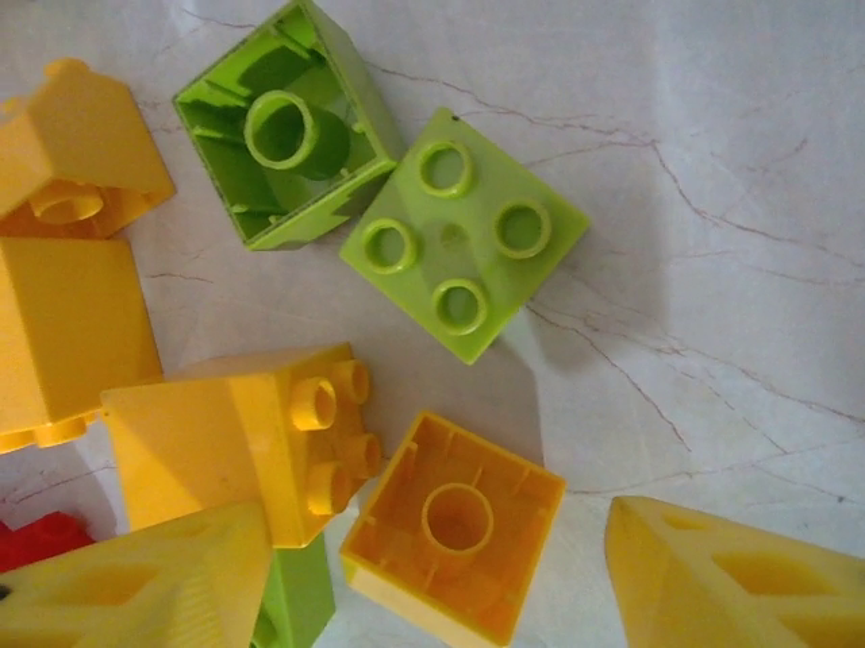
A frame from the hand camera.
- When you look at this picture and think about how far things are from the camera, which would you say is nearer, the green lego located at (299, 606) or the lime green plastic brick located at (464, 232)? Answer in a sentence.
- Of the green lego located at (299, 606) and the lime green plastic brick located at (464, 232), the shallower in depth is the lime green plastic brick.
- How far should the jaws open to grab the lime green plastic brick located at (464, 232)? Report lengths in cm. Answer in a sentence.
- The span of the lime green plastic brick located at (464, 232) from edge to edge is 3.1 cm.
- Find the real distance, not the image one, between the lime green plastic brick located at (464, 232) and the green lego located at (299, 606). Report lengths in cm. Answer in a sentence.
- The distance of the lime green plastic brick located at (464, 232) from the green lego located at (299, 606) is about 8.7 cm.
